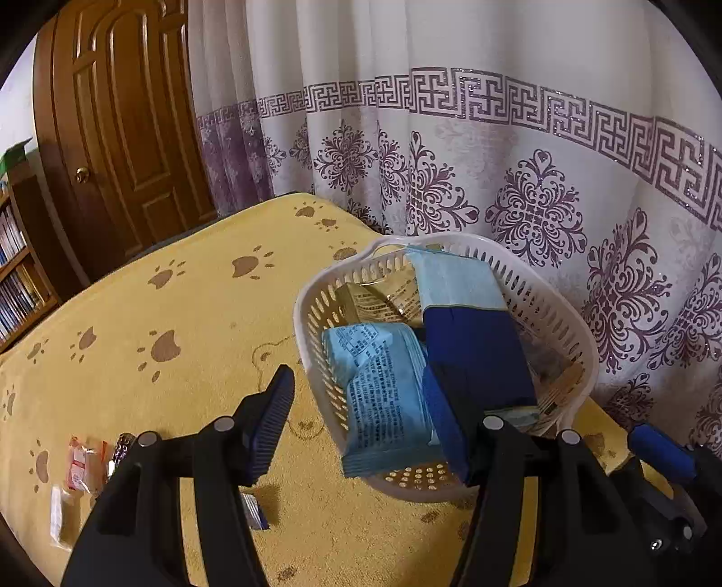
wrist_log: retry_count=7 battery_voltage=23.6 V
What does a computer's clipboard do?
It temporarily holds copied or cut content so it can be pasted elsewhere.
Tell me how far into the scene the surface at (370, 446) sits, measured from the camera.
4.0 in.
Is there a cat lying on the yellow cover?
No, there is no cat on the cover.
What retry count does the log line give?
The log line gives a retry count of 7.
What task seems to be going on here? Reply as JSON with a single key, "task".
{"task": "sorting small packets into or out of a basket"}
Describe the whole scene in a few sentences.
A pale plastic basket holding several packets sits on a yellow surface with a brown paw-print pattern, and a few small wrapped items lie nearby. Black gripper parts with blue pads reach in from the bottom of the view. Behind are a patterned curtain, a wooden door and a shelf of books.
